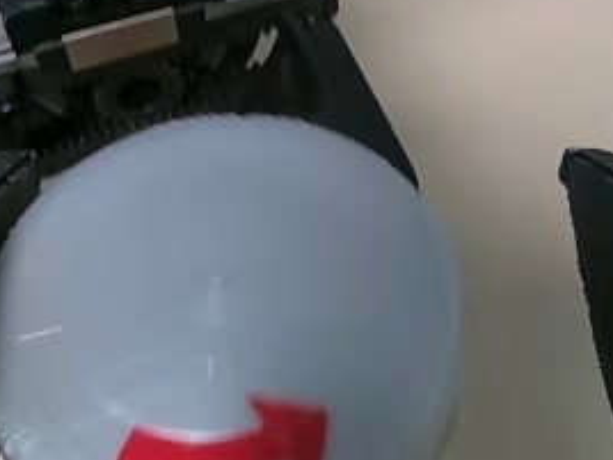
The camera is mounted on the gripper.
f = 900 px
In this image, point x=438, y=19 is behind the round grey cap located at x=223, y=316 by roughly 26 cm.
Measured in 3D, the distance from point x=438, y=19 to the round grey cap located at x=223, y=316 is 29 cm.
The camera is separated from point x=24, y=429 by 9 cm.
Point x=193, y=282 sits 9 cm from the camera.
The picture puts point x=232, y=401 at a depth of 9 cm.
The camera is separated from point x=396, y=399 by 9 cm.
Point x=10, y=353 lies at roughly 9 cm from the camera.
